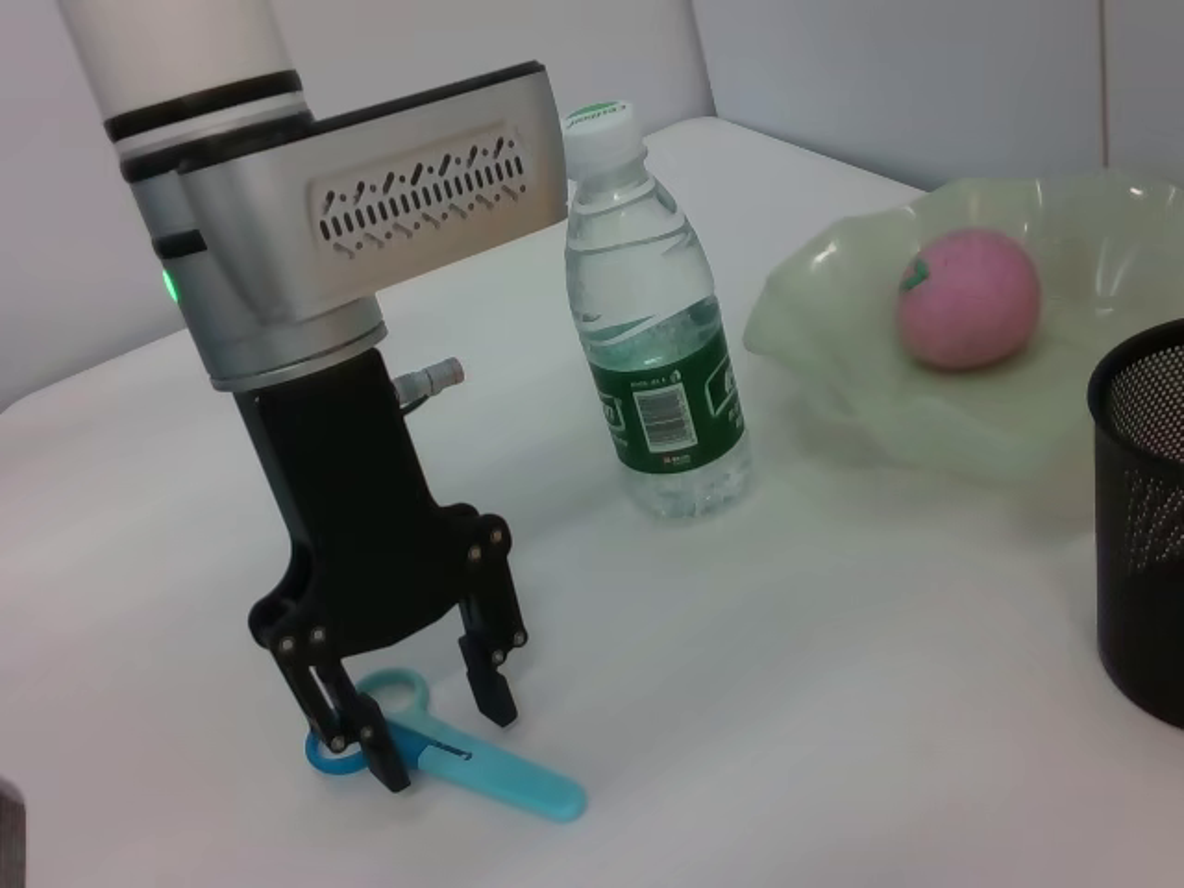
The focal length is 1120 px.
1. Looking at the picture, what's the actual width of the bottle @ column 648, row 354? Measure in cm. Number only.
5.8
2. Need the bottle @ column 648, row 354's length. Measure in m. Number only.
0.179
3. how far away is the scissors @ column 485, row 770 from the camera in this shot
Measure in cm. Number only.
40.2
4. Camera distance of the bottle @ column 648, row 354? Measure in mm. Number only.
449
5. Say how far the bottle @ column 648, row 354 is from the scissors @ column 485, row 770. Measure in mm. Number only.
171
